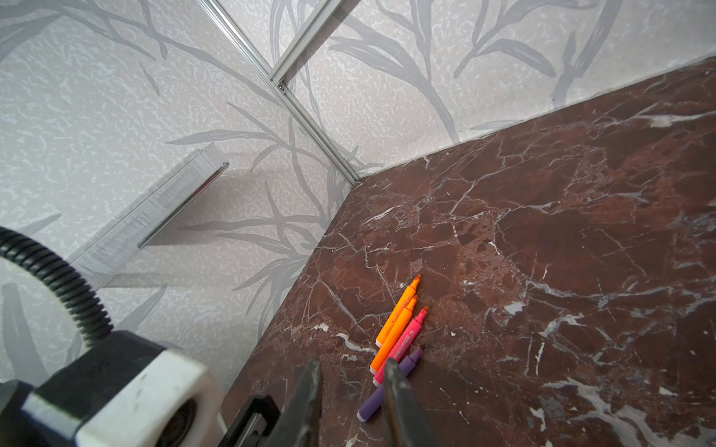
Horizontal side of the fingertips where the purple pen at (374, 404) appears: right
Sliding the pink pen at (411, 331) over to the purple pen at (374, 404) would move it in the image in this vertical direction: down.
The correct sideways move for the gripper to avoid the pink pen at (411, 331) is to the left.
